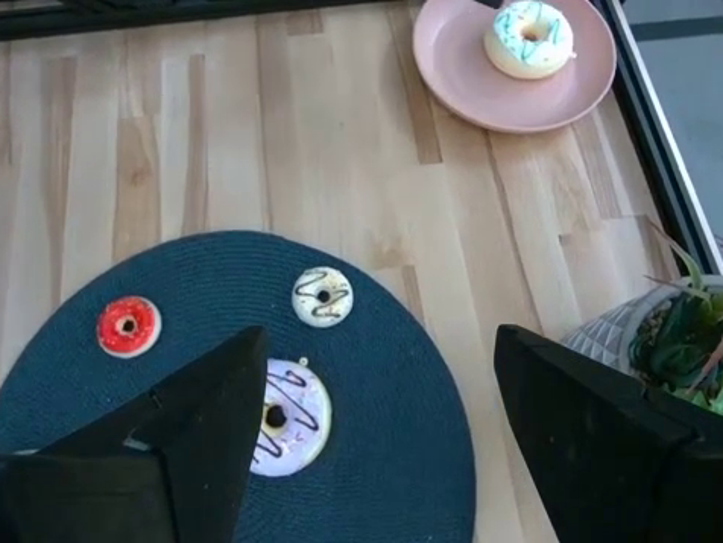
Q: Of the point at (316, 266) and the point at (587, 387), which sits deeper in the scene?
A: The point at (316, 266).
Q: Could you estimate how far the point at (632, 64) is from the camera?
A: 0.493 meters.
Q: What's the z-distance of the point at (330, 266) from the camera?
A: 0.421 meters.
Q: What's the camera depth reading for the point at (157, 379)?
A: 0.387 meters.
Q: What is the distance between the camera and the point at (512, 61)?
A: 0.468 meters.
